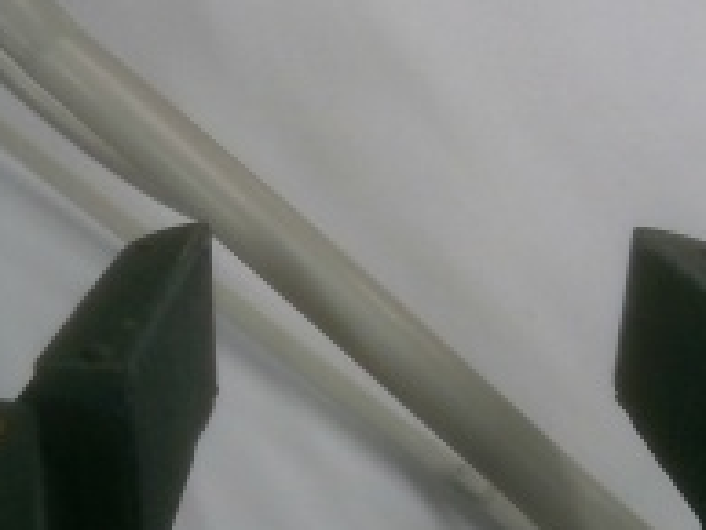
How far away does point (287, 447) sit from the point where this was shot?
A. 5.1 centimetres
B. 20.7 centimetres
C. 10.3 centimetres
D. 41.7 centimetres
B. 20.7 centimetres
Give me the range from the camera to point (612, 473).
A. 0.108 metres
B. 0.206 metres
B. 0.206 metres
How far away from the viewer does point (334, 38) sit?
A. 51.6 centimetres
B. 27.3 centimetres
B. 27.3 centimetres
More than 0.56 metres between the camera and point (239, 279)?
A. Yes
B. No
B. No
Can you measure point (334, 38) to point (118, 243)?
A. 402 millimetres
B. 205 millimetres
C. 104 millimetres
C. 104 millimetres
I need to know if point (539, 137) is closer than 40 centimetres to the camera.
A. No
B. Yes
B. Yes
